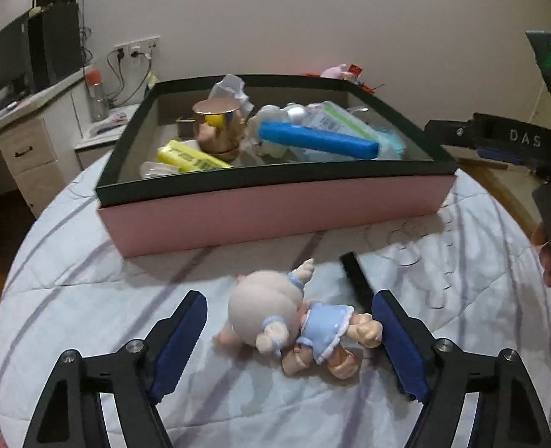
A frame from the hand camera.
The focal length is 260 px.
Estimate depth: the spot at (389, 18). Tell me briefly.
96.6 centimeters.

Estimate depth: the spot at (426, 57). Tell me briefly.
115.3 centimeters.

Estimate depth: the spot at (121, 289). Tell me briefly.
13.7 centimeters.

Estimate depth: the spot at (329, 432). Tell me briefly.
9.1 centimeters.

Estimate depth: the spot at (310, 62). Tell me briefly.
113.7 centimeters.

